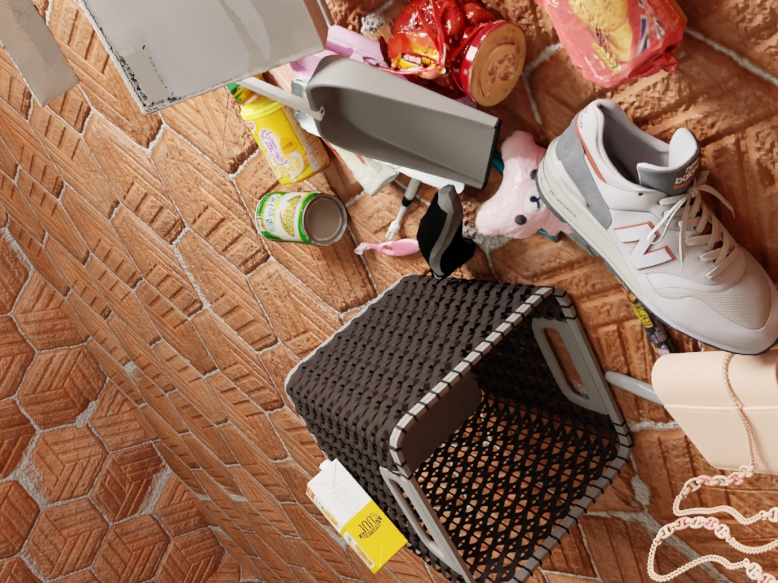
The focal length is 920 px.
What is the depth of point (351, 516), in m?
0.97
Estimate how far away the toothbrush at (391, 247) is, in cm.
111.8
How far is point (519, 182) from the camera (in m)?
0.79
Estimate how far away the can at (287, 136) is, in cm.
106.6
